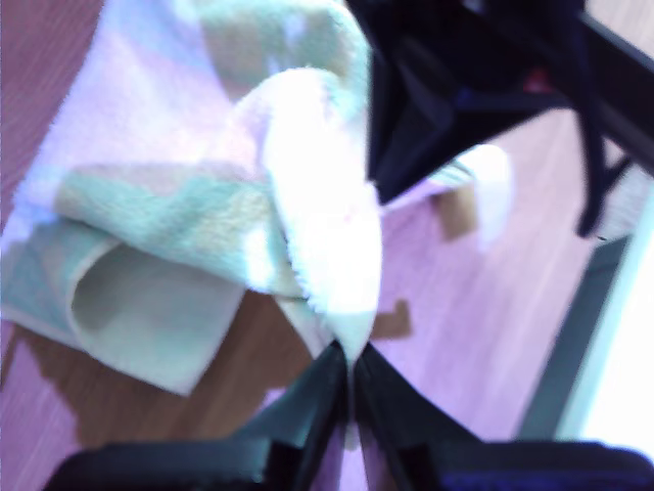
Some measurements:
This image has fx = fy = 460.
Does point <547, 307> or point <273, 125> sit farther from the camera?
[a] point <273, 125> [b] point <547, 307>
b
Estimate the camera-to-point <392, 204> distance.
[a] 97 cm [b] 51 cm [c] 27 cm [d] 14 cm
c
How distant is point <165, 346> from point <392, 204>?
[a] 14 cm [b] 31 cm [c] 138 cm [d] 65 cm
a
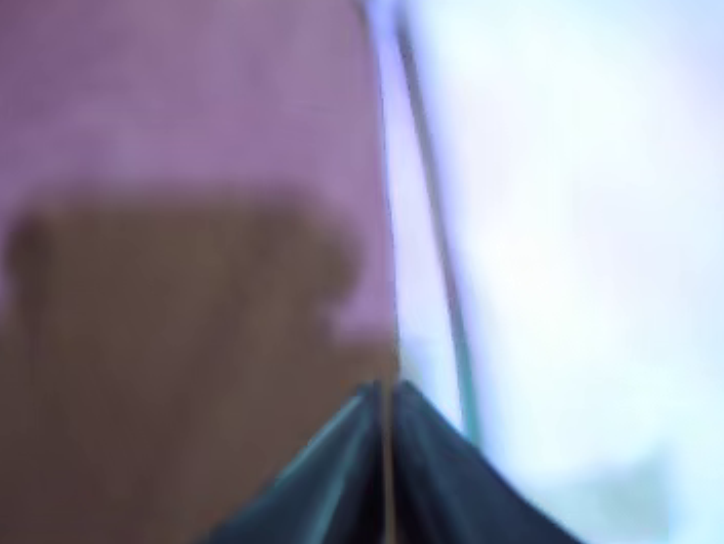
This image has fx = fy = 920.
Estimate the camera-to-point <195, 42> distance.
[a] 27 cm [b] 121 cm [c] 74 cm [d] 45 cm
a
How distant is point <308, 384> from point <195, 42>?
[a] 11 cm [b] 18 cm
a
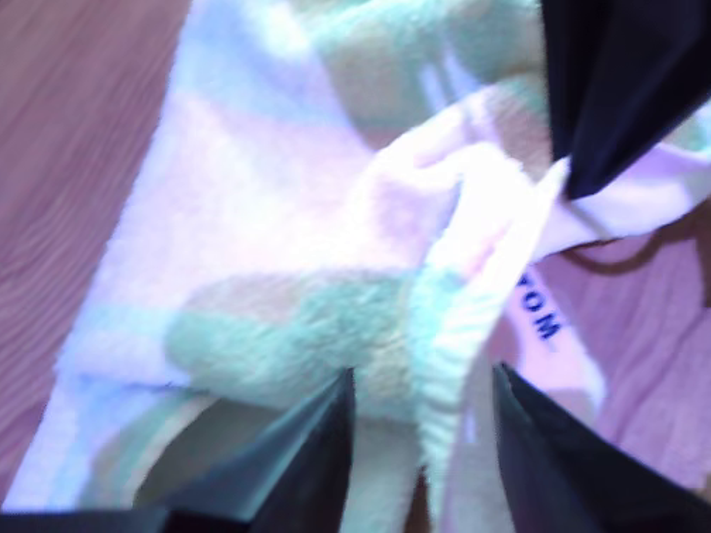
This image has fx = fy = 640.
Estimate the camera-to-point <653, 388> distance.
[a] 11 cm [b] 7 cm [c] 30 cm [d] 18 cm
d
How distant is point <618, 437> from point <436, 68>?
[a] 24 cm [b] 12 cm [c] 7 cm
b
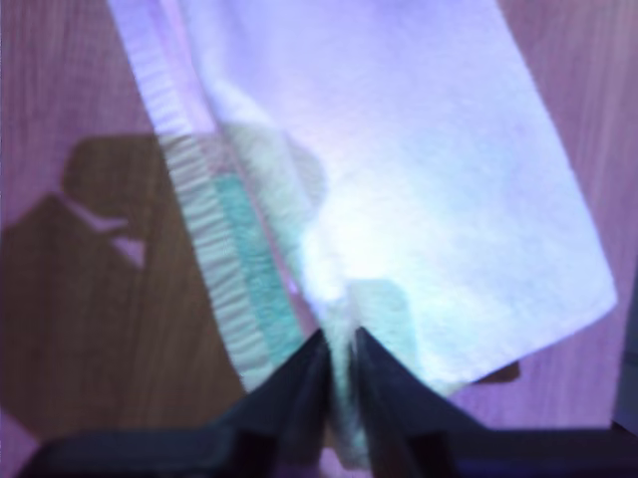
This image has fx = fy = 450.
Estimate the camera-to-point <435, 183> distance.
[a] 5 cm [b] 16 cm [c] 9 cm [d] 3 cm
b
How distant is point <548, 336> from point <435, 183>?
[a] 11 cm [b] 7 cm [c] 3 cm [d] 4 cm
b
